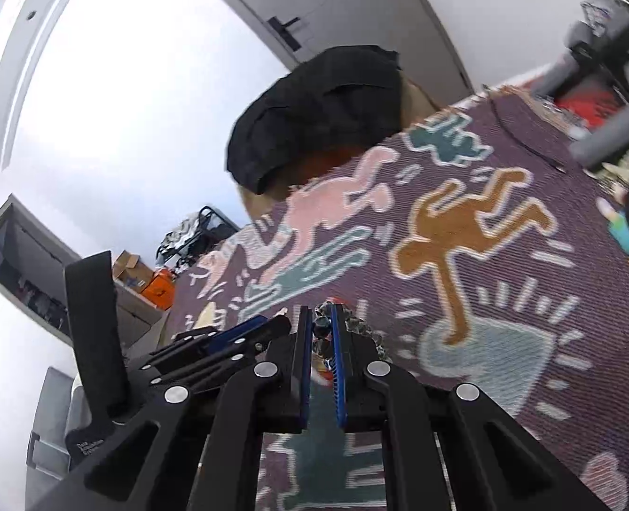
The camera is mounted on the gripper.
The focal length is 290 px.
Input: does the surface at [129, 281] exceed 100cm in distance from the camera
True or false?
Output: true
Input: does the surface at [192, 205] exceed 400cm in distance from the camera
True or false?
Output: false
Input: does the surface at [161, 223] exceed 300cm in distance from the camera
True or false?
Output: false
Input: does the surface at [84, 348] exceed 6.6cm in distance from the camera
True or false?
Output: true
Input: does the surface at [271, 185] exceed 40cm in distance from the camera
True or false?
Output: true
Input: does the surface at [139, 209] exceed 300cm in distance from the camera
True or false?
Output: false
